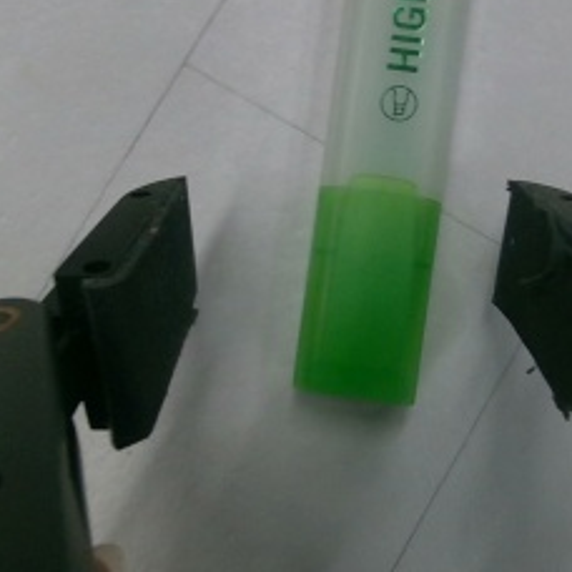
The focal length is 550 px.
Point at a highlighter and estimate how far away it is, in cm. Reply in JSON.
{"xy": [390, 171], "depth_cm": 10.3}
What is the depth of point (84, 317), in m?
0.074
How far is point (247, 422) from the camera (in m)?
0.116
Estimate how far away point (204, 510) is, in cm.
11.5
